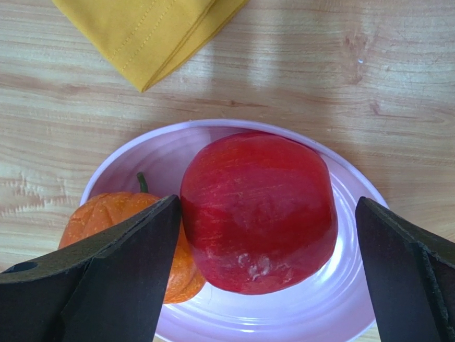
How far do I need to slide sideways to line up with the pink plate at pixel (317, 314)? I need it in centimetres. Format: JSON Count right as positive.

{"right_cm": 3.6}

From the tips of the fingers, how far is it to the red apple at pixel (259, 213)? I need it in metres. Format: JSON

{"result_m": 0.014}

